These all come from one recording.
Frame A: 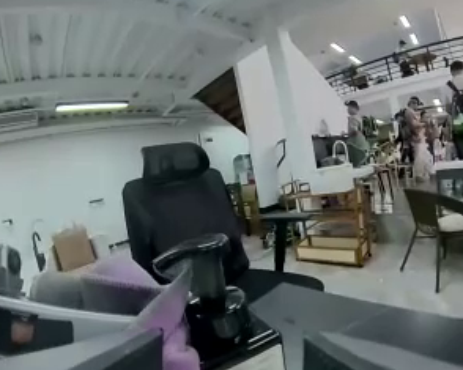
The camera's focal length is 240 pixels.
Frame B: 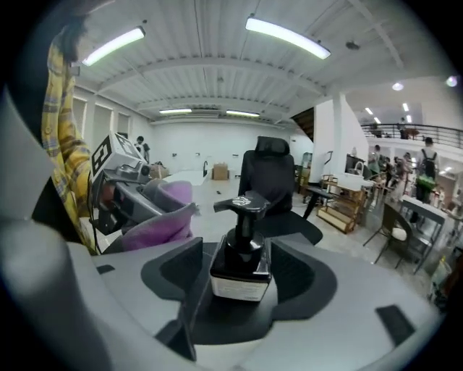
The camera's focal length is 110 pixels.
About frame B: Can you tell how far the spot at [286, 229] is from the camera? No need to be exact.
0.7 meters
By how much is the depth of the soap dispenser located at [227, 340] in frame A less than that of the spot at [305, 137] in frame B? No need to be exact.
4.7 meters
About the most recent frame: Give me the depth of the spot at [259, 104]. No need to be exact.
3.2 meters
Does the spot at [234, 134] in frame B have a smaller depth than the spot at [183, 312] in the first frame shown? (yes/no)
no
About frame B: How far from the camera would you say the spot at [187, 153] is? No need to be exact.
4.8 meters
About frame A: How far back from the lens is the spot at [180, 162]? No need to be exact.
1.1 meters
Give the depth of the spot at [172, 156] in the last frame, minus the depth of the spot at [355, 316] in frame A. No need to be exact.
4.5 meters
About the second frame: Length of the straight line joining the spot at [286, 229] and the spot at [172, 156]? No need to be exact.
5.5 meters
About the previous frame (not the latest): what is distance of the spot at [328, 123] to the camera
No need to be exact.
4.8 meters
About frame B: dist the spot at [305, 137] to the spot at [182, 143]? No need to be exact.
6.2 meters
